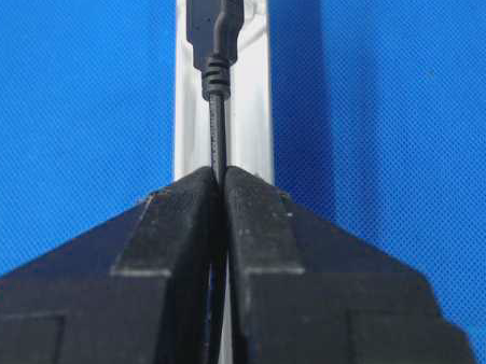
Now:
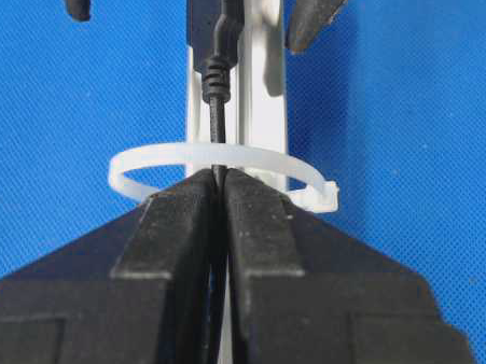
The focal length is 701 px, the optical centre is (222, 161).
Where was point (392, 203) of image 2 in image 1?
[360, 11]
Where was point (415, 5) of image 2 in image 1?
out of view
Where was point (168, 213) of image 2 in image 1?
on the gripper
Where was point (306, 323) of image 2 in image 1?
on the gripper
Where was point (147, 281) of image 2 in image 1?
on the gripper
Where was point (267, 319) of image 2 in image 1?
on the gripper
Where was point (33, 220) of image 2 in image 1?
[45, 27]
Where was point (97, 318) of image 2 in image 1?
on the gripper
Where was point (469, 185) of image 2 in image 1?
out of view
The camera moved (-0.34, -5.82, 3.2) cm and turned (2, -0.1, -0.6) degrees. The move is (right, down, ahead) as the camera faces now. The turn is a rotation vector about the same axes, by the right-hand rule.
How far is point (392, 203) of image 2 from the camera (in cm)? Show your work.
Match in image 1: (360, 11)
Lens distortion: small
Corrected for the turn = (360, 11) rotated by (-2, 0.1, 0.6) degrees = (362, 38)
Shift in y = 38 - 203 = -165 px
Pixels from centre = 38 - 161 = -123 px
Depth = (focal length * move down - pixels from centre * move ahead) / shift = (701 * (-5.82) - (-123) * 3.2) / (-165) = (-4079.82 - (-393.6)) / (-165) = -3686.22 / (-165) = 22.3 cm
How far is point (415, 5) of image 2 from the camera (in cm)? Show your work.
Match in image 1: out of view, so can't triangulate
Depth by eye: about 25.2 cm
